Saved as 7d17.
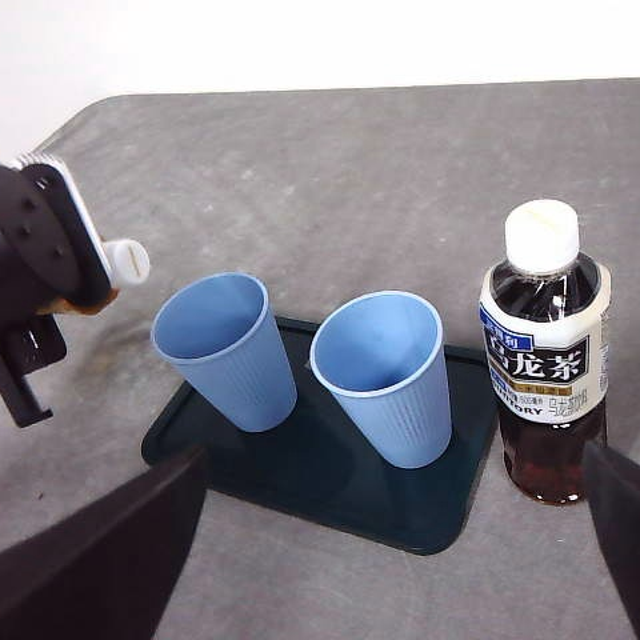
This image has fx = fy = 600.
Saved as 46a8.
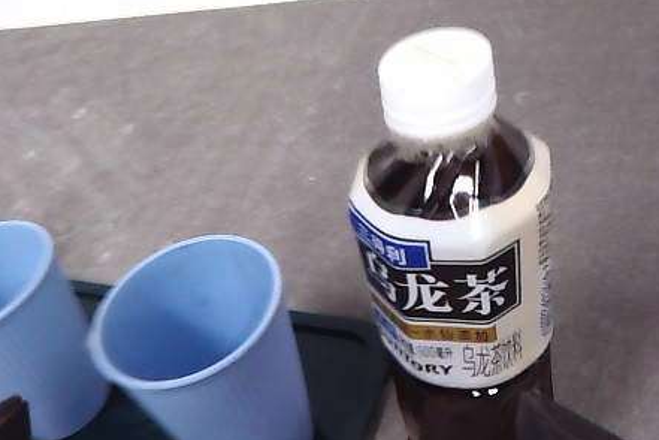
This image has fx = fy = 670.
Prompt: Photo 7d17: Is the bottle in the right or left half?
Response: right

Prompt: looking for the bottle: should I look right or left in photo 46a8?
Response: right

